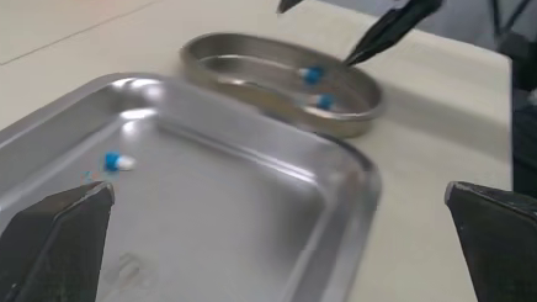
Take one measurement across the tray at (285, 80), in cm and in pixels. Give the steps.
Actual size ≈ 17.4 cm
Edges: (185, 46), (380, 113)
Apparent size = sqrt((380 - 185)^2 + (113 - 46)^2) = 206 px
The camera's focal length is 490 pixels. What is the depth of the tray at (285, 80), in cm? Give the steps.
Distance = focal length * actual size / apparent size = 490 * 17.4 / 206 = 41.4 cm
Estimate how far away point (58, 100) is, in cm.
31.0
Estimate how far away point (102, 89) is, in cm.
33.3
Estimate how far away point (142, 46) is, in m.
0.452
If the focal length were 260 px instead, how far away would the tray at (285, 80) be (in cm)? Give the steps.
Distance = focal length * actual size / apparent size = 260 * 17.4 / 206 = 22.0 cm
